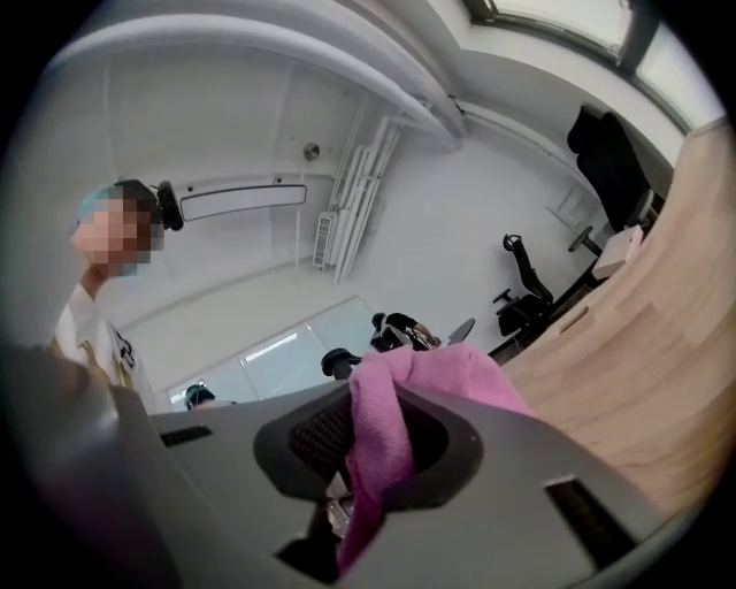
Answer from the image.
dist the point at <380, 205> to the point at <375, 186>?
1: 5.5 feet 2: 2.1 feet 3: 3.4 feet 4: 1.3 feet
4: 1.3 feet
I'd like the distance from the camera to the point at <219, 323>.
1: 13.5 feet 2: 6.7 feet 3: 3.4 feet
2: 6.7 feet
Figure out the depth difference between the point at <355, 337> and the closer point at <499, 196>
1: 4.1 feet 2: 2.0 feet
1: 4.1 feet
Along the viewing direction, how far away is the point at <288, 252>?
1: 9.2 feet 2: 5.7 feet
1: 9.2 feet
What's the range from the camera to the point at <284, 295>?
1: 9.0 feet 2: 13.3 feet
1: 9.0 feet
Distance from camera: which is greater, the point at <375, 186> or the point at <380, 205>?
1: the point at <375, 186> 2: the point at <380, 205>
2: the point at <380, 205>
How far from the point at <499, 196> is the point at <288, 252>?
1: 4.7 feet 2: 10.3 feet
2: 10.3 feet
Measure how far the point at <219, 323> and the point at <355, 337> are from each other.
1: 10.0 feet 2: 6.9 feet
2: 6.9 feet
